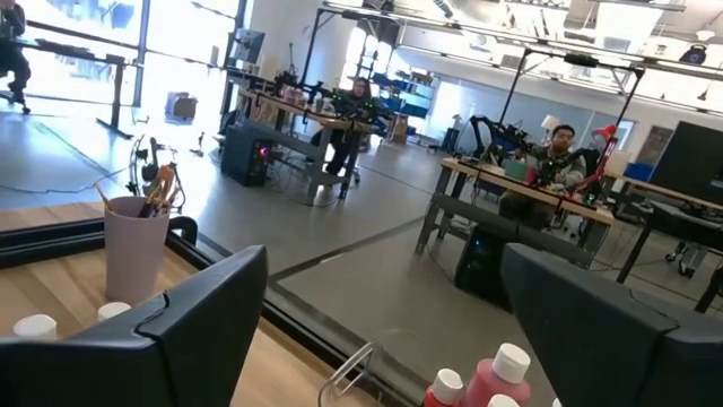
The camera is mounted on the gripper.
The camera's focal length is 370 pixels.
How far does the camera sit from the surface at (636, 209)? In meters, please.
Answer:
About 2.58 meters
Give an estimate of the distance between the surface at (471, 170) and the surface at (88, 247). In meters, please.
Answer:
About 2.50 meters
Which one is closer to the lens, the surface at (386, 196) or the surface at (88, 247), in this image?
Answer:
The surface at (88, 247)
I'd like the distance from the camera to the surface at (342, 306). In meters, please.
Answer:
About 2.09 meters
